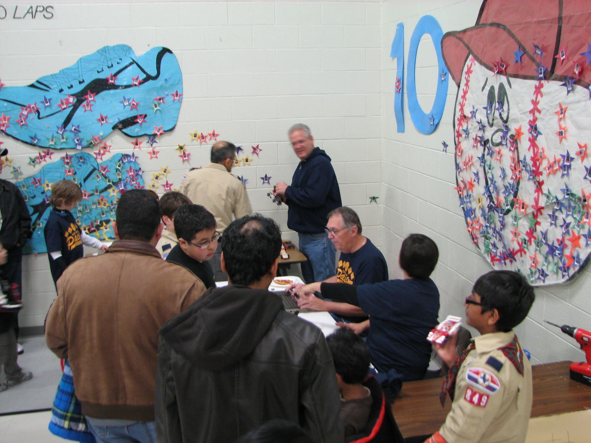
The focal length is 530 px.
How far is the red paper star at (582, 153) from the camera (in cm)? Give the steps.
Edge pixels: (585, 143), (581, 161)
Physical size ≈ 8.1 cm
Apparent size = sqrt((585 - 581)^2 + (161 - 143)^2) = 18 px
Depth = focal length * physical size / apparent size = 530 * 8.1 / 18 = 238.5 cm
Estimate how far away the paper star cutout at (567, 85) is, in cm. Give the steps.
Edge pixels: (567, 76), (566, 94)
Physical size ≈ 8.1 cm
Apparent size = sqrt((567 - 566)^2 + (94 - 76)^2) = 18 px
Depth = focal length * physical size / apparent size = 530 * 8.1 / 18 = 238.5 cm
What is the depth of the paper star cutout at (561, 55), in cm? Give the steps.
Edge pixels: (566, 49), (557, 59)
Physical size ≈ 6.1 cm
Apparent size = sqrt((566 - 557)^2 + (59 - 49)^2) = 13 px
Depth = focal length * physical size / apparent size = 530 * 6.1 / 13 = 248.7 cm
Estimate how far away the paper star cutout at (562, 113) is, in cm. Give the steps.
Edge pixels: (566, 106), (559, 122)
Physical size ≈ 8.2 cm
Apparent size = sqrt((566 - 559)^2 + (122 - 106)^2) = 17 px
Depth = focal length * physical size / apparent size = 530 * 8.2 / 17 = 255.6 cm
